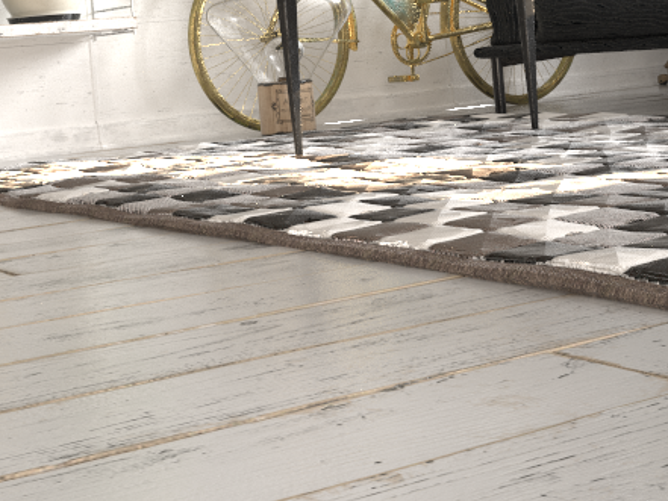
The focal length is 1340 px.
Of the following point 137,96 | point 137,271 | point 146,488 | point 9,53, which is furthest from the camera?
point 137,96

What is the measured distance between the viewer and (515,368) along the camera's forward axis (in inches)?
42.9

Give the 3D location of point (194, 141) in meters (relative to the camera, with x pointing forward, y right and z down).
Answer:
(4.13, -0.43, -0.33)

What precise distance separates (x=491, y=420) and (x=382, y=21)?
381 cm

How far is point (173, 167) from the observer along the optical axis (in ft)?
9.82

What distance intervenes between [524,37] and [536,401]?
2423 millimetres

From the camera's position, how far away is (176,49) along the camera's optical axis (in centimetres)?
420

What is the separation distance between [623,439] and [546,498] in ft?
0.39

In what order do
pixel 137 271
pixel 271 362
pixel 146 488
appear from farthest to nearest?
pixel 137 271 > pixel 271 362 > pixel 146 488

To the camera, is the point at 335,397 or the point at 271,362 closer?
the point at 335,397

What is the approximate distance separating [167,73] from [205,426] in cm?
331

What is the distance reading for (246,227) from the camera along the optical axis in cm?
189

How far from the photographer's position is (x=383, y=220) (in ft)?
6.06

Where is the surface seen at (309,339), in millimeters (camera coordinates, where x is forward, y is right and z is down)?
(1229, -23, 79)

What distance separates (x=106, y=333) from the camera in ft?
4.29

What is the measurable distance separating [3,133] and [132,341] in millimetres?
2756

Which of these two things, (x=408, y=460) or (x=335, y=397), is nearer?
(x=408, y=460)

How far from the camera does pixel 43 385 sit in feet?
3.66

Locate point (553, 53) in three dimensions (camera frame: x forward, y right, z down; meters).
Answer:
(4.05, 0.65, -0.59)

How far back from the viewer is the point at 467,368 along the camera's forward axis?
1.10m

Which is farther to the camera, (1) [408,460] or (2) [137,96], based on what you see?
(2) [137,96]

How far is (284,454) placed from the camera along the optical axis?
0.90m

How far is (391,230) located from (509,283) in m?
0.31
